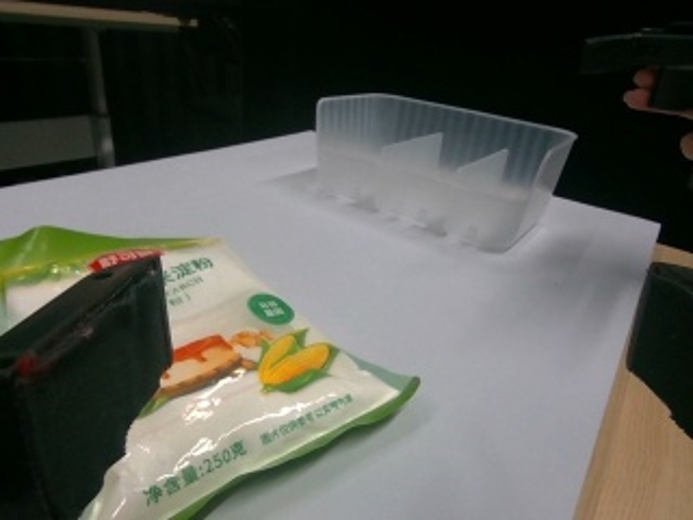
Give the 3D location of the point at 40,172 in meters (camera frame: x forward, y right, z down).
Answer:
(2.039, -1.322, -0.378)

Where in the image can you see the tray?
(438,176)

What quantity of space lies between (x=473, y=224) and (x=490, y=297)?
89mm

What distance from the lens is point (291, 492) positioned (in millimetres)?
186

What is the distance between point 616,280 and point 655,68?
16.3 cm

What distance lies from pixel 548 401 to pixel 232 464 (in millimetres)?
166

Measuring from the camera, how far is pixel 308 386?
8.18 inches

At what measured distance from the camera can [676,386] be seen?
0.076 metres

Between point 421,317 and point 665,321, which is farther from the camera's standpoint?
point 421,317

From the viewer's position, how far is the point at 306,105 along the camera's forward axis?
1.393 meters

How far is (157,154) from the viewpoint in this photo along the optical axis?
8.169 feet

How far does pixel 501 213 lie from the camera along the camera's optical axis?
1.280ft

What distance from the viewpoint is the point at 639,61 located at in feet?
1.071

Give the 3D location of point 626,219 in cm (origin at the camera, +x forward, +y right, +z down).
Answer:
(52.2, 31.6, -4.5)

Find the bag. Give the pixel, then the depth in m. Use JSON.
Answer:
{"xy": [224, 358], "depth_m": 0.207}

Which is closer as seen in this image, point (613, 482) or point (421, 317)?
point (613, 482)

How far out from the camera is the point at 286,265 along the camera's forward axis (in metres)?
0.354

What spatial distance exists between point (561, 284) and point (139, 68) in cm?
240.7
